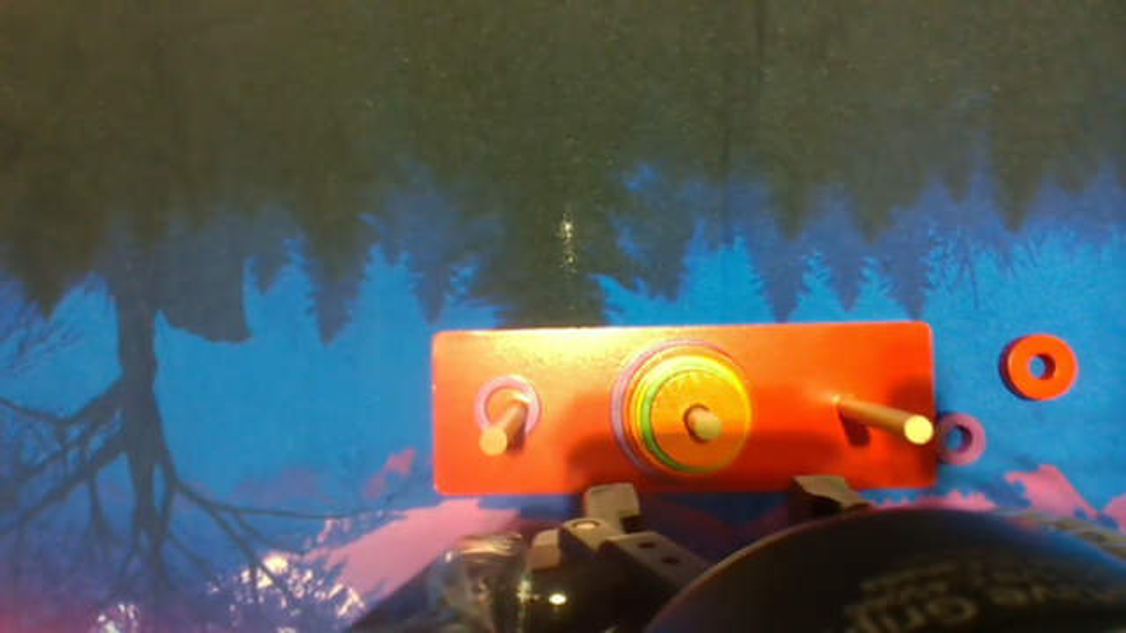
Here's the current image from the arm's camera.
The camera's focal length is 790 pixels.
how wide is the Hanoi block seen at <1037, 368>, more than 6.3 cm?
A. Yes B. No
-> B.
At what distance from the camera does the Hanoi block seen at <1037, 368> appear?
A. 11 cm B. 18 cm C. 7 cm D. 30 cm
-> D.
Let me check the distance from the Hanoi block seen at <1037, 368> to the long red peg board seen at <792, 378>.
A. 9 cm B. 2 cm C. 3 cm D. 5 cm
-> A.
